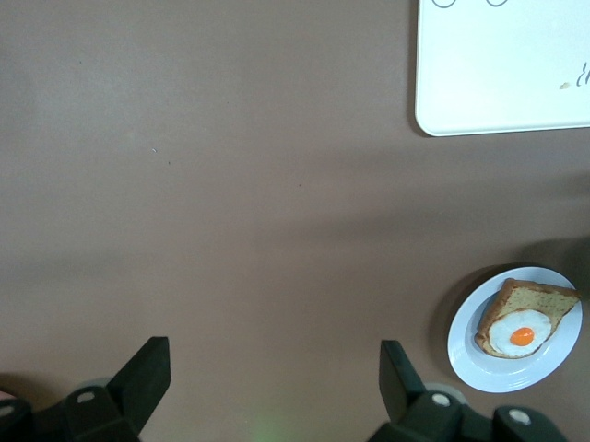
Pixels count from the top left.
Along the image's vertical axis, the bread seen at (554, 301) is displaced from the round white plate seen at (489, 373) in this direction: up.
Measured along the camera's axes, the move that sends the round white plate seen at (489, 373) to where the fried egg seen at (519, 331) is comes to 26 millimeters to the right, 78 millimeters up and 37 millimeters back.
